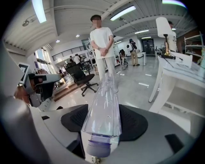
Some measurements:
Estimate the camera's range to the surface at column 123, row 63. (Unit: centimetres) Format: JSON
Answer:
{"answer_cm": 365}
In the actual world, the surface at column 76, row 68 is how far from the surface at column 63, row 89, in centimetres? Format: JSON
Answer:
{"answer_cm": 126}
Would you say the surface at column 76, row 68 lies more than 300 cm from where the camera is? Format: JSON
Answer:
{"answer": false}
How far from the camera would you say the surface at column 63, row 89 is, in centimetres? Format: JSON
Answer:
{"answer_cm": 185}
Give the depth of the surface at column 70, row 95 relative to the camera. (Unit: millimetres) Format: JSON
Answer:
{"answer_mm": 1564}
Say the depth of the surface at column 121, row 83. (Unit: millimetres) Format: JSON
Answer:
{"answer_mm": 1420}
